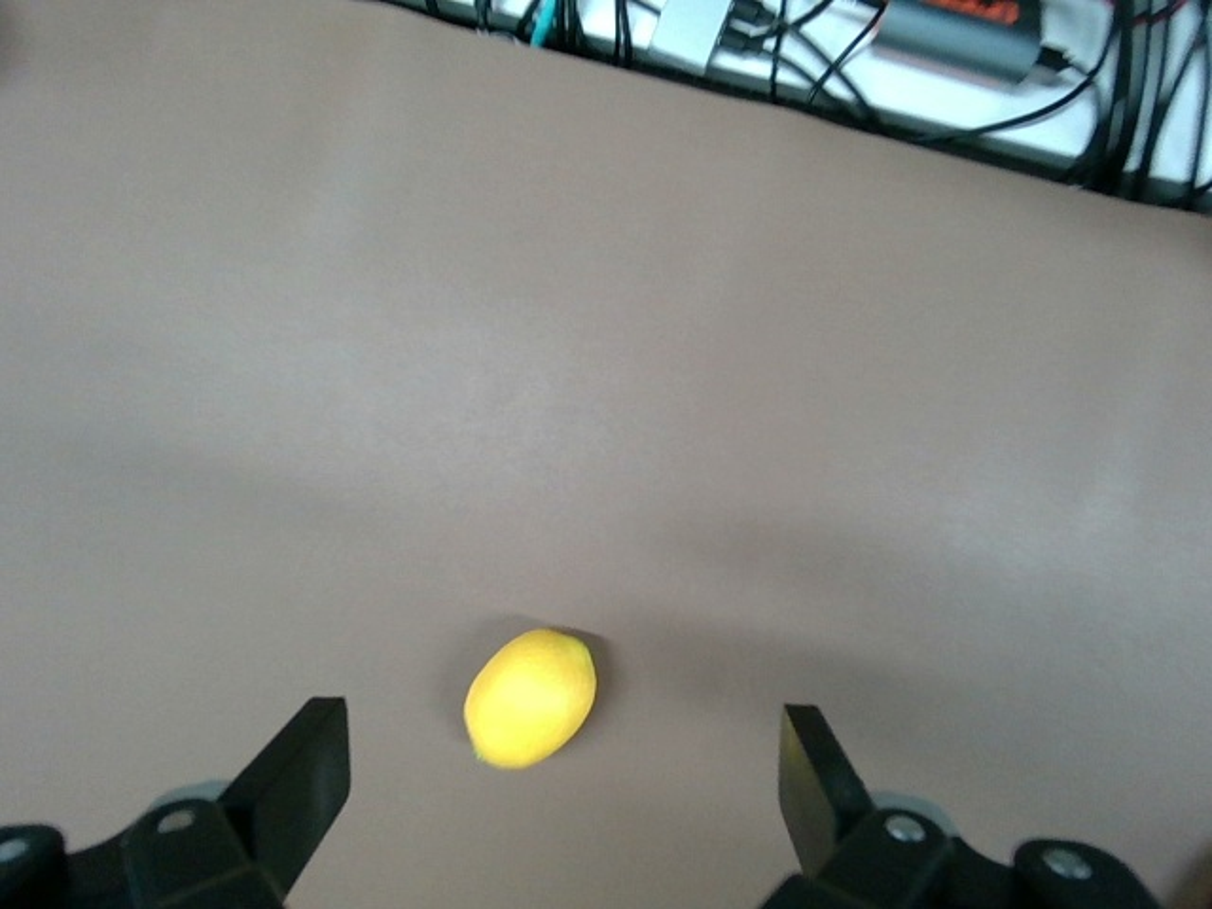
Prompt: Need depth of the lemon from the camera. I need it in millimeters. No need to be exact.
Response: About 412 mm

Prompt: Does the lemon measure wider than 100 mm across? Yes or no?
Response: No

